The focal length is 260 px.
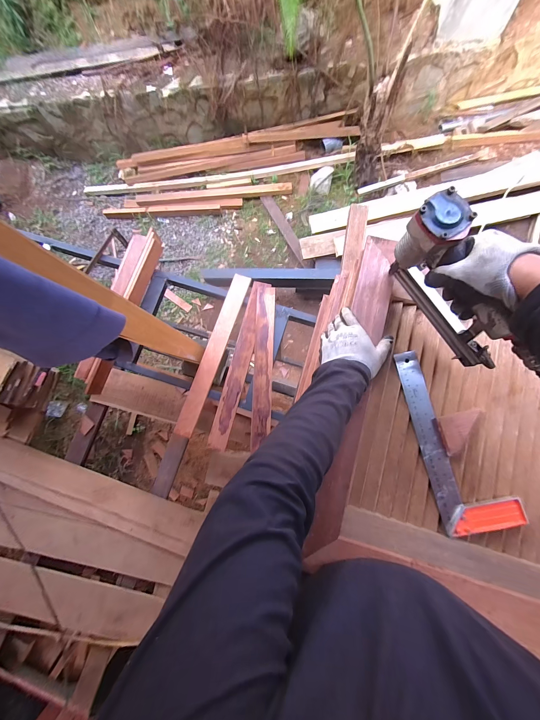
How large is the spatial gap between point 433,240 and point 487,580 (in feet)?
1.688

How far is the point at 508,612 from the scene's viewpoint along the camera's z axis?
38.4 cm

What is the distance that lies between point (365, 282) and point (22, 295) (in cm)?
49.2

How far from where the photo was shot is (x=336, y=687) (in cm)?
16.4

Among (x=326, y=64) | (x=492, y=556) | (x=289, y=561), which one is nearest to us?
(x=289, y=561)

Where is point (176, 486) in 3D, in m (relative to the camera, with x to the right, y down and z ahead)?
(-0.691, 0.935, 1.896)

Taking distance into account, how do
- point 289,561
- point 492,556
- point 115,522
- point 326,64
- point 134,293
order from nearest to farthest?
point 289,561 → point 492,556 → point 134,293 → point 115,522 → point 326,64

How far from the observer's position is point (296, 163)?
2131 mm

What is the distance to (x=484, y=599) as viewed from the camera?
38.6 cm

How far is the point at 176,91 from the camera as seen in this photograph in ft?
6.053

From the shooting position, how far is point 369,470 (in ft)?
1.468

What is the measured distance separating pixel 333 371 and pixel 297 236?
207.3 centimetres

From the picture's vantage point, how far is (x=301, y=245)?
194.4 cm

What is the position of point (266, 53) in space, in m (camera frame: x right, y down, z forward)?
(-0.027, -2.156, 1.804)

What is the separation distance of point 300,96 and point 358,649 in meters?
2.802

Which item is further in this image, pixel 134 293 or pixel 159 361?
pixel 159 361

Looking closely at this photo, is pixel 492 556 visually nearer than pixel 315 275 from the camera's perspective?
Yes

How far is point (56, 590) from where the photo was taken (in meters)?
1.263

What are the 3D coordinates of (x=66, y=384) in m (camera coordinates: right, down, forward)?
(-1.618, 0.198, 2.037)

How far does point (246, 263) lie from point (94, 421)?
1.569 meters

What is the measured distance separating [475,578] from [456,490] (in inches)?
5.10

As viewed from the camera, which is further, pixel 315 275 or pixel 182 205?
pixel 182 205

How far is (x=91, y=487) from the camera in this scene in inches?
47.92
